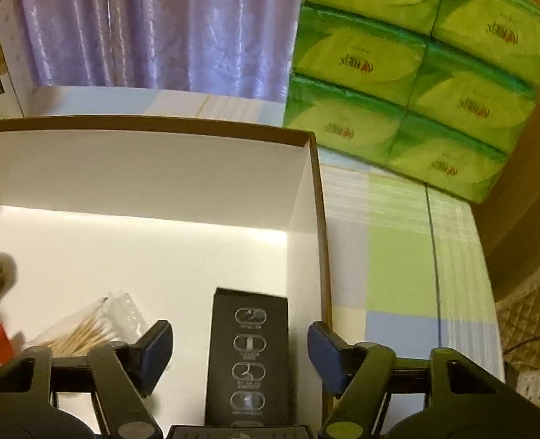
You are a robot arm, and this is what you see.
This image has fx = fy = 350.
The distance from the camera to the point at column 422, row 331 comes out to 29 centimetres.
The range from the camera to the point at column 436, row 301 is 31 centimetres.
From where the picture was taken, the point at column 67, row 21 is about 110 centimetres away.
The distance from the camera to the point at column 462, row 188 is 38 centimetres.
